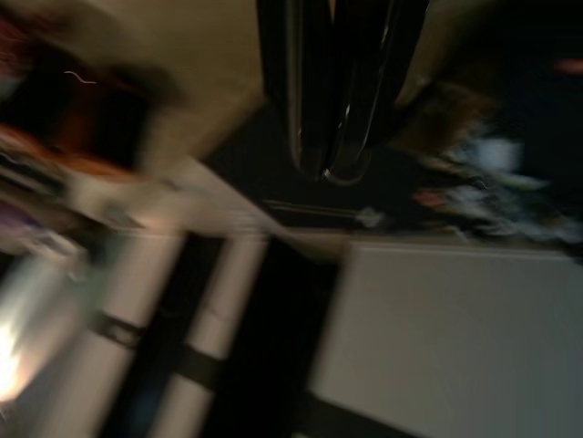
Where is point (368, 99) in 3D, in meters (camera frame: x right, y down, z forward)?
(0.015, -0.025, 0.070)

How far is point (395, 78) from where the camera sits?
0.226 ft

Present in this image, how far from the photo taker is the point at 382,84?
68 mm

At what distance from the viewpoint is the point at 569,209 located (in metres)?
0.976

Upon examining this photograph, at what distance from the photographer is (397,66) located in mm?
67

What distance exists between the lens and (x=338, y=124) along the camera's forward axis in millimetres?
76

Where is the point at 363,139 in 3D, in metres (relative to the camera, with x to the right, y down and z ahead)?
(0.016, -0.019, 0.078)

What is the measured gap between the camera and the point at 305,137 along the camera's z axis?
0.079 m

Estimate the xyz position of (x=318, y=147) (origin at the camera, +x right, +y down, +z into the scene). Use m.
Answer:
(0.006, -0.018, 0.081)

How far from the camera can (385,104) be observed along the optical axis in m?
0.073

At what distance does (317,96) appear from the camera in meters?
0.071

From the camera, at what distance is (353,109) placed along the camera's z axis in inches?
2.85
